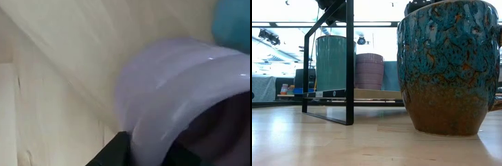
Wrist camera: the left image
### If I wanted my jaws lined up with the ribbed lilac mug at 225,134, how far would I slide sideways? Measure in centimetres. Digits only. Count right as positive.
5.4

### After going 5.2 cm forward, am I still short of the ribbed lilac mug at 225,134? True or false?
false

